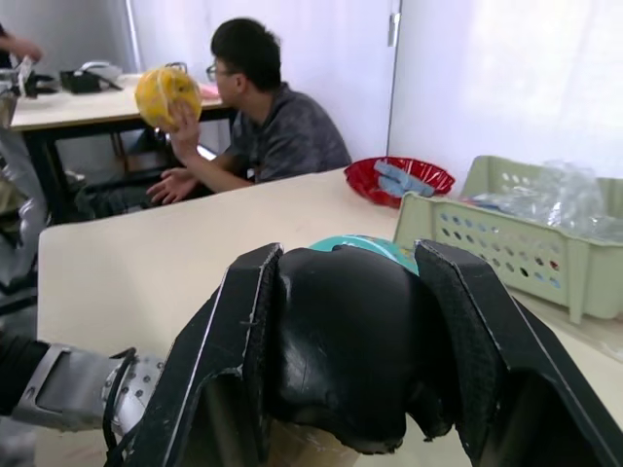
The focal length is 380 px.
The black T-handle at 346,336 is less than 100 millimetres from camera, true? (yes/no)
Yes.
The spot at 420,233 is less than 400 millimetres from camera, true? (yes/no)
No.
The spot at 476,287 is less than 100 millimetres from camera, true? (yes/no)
Yes.
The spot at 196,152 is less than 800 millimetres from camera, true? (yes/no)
No.
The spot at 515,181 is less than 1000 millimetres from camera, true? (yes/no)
Yes.
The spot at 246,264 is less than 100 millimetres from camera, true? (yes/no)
Yes.
